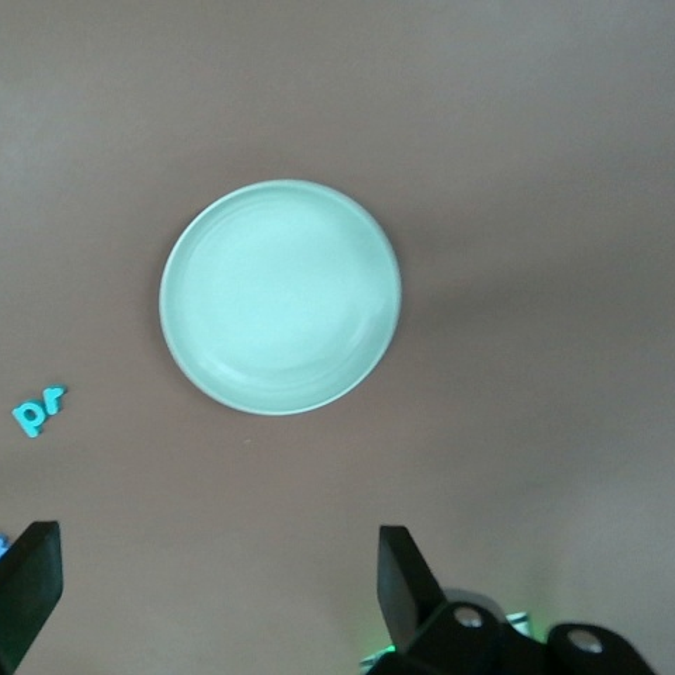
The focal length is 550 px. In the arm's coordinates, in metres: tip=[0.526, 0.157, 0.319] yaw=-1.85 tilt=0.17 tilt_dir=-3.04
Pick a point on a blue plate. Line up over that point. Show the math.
Blue plate: pixel (280, 284)
Going straight down, the gripper lands at: (220, 309)
Error right in the image ≈ 0.051 m
Error up in the image ≈ 0.021 m
Image right, in the arm's axes = (cos(yaw), sin(yaw)) = (cos(-1.85), sin(-1.85)) = (-0.276, -0.961)
Image up, in the arm's axes = (-sin(yaw), cos(yaw)) = (0.961, -0.276)
Move = error right × image right + error up × image up = 0.051 × (-0.276, -0.961) + 0.021 × (0.961, -0.276) = (0.006, -0.055) m
Target = tip + move = (0.526, 0.157) + (0.006, -0.055) = (0.532, 0.102) m
Length of the move = √(0.006² + (-0.055)²) = 0.055 m
Lined up to begin with (within 0.02 m)? 0.055 ≥ 0.02, so no
